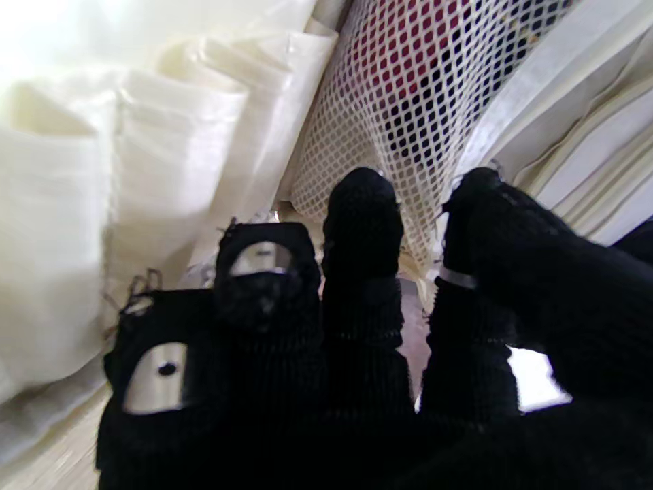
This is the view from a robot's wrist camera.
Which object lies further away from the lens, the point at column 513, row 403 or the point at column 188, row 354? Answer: point at column 513, row 403
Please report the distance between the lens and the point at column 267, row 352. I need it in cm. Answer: 7.2
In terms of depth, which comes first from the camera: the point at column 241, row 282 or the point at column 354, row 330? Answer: point at column 241, row 282
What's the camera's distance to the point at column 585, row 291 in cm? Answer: 6.0
